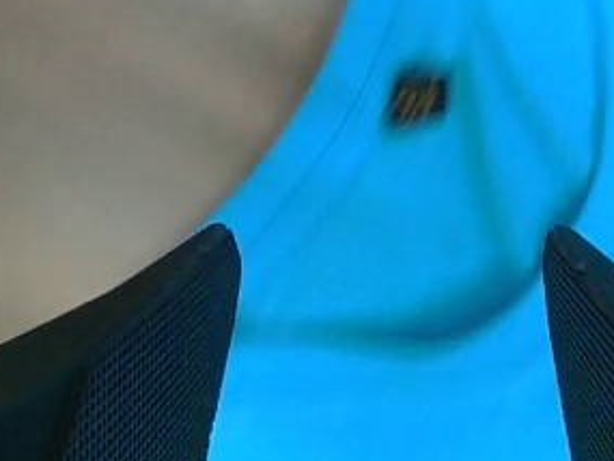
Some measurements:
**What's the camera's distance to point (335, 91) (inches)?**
8.9 inches or so.

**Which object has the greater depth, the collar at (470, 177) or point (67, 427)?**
It would be the collar at (470, 177).

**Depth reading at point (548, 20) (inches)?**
Around 8.5 inches.

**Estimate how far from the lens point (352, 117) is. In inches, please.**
Maybe 8.9 inches.

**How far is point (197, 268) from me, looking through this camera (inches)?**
The camera is 4.9 inches from point (197, 268).

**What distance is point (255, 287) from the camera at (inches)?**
That's 9.5 inches.

